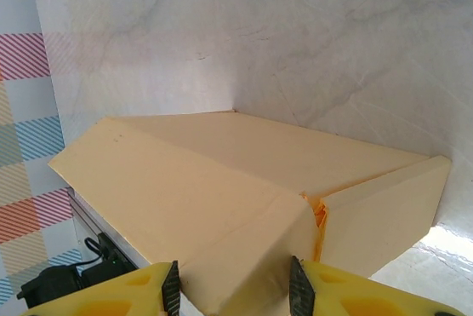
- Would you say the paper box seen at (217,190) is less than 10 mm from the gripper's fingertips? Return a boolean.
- false
